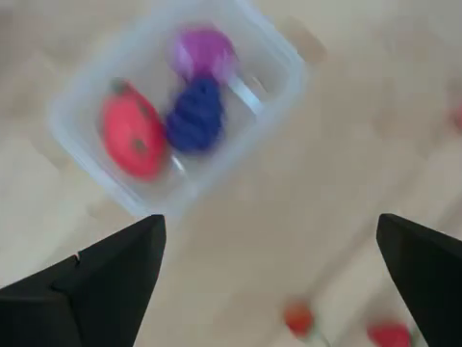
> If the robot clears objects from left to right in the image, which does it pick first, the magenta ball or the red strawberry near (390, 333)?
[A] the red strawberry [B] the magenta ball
[B]
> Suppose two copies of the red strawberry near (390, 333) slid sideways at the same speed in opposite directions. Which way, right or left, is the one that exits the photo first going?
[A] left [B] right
[B]
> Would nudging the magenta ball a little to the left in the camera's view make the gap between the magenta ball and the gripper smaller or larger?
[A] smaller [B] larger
[B]
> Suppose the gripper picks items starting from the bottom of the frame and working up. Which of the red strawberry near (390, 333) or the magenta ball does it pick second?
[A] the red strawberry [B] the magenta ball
[B]
